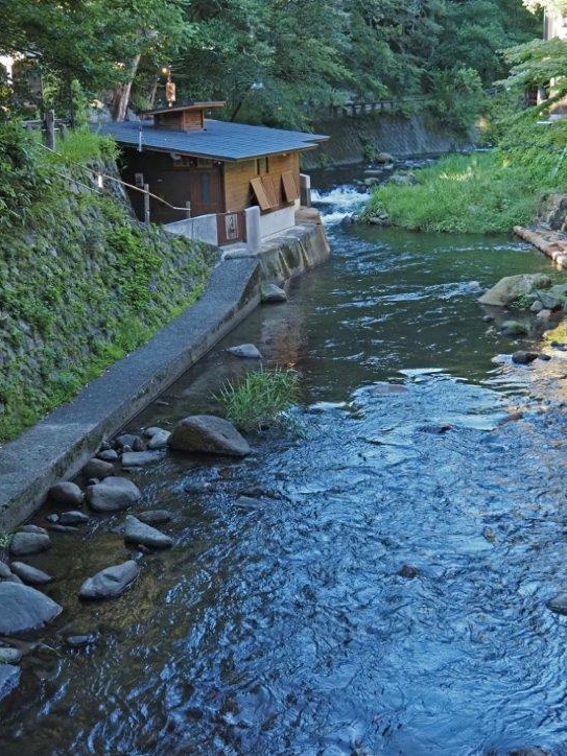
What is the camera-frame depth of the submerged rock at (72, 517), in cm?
1133.6
